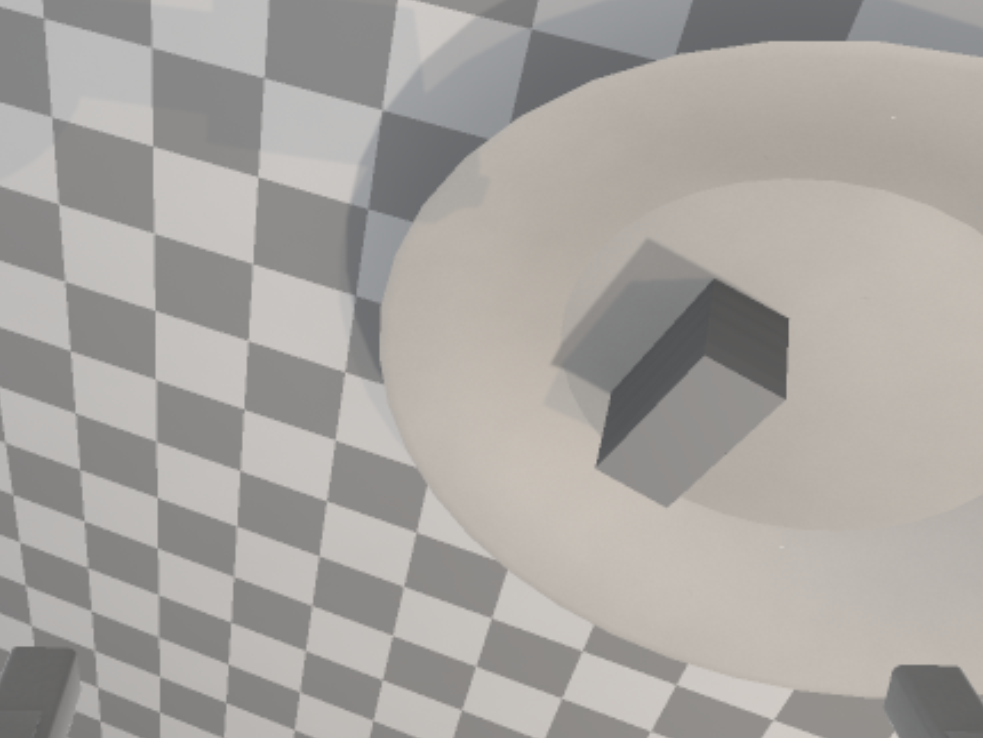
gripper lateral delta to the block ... 2.1 in to the right
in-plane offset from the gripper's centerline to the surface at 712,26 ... 2.0 in to the right and 1.9 in up
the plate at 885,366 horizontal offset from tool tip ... 3.8 in to the right
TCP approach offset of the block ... 4.0 in
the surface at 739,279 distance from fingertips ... 5.4 in
